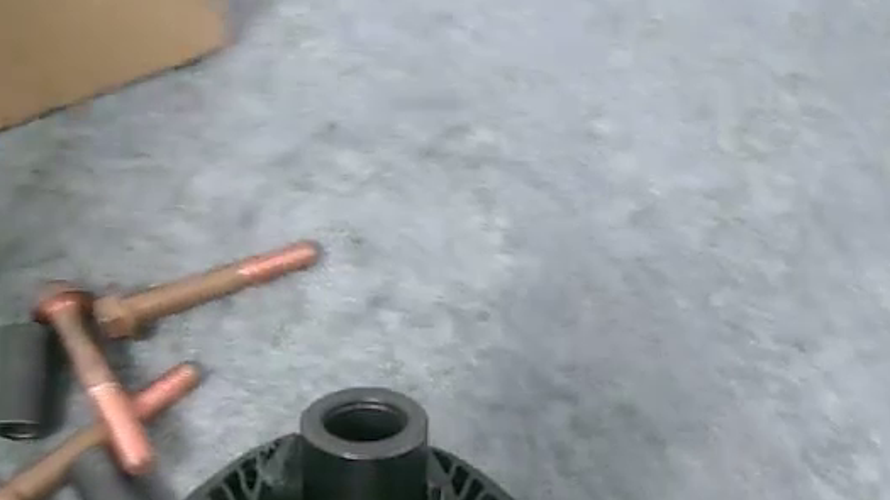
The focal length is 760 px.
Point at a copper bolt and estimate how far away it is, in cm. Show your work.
Pixel: (122, 316)
Endpoints: (98, 322), (313, 261)
Span in the image = sqrt((313 - 98)^2 + (322 - 261)^2) = 223 px
Physical span ≈ 7.3 cm
Distance from the camera = focal length * physical span / span in the image = 760 * 7.3 / 223 = 24.9 cm
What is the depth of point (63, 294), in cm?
25.0
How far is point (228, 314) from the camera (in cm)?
26.4
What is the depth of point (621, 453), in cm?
24.7
